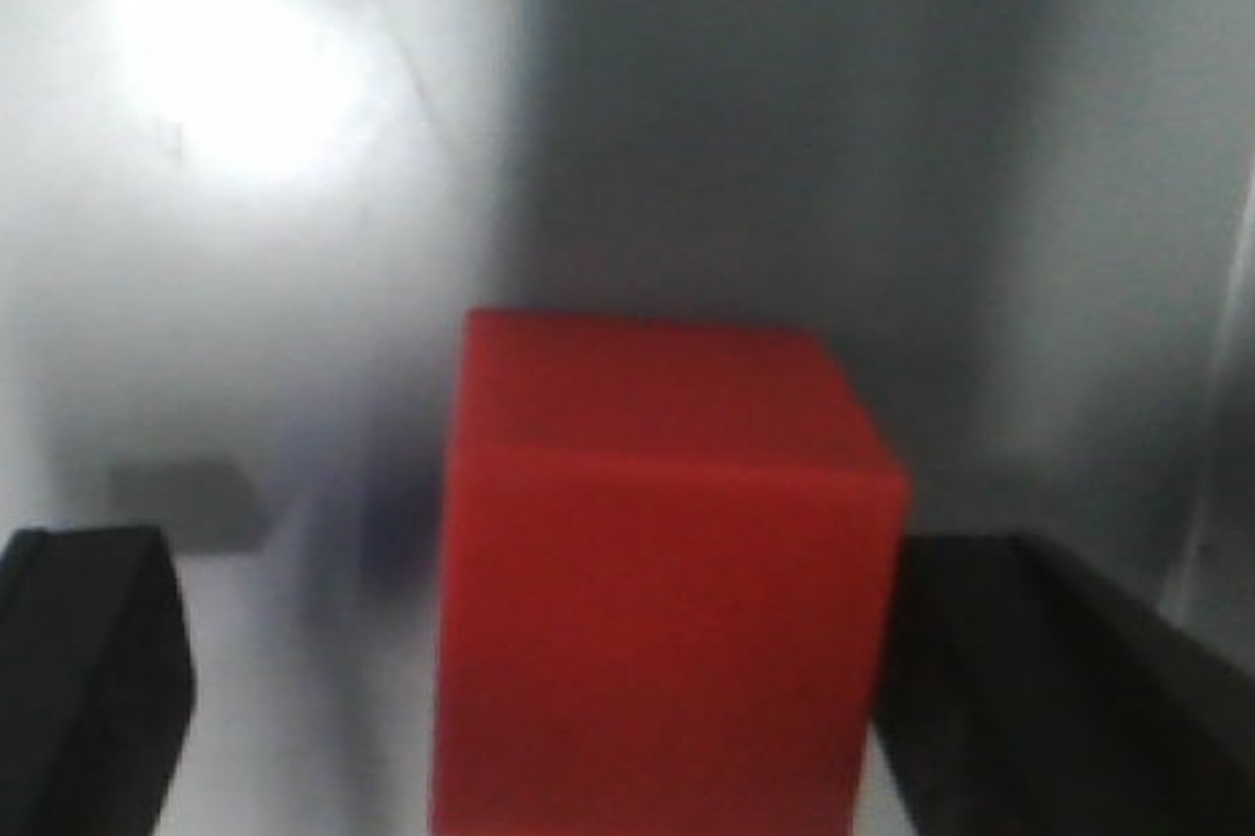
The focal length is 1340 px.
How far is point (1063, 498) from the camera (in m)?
0.142
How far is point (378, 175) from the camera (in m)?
0.137
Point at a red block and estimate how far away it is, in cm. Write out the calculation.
Location: (675, 519)
Opposite edges: (444, 572), (885, 600)
Apparent size = sqrt((885 - 444)^2 + (600 - 572)^2) = 442 px
Physical size: about 3.4 cm
Distance from the camera = focal length * physical size / apparent size = 1340 * 3.4 / 442 = 10.3 cm
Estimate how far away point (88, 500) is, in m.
0.148
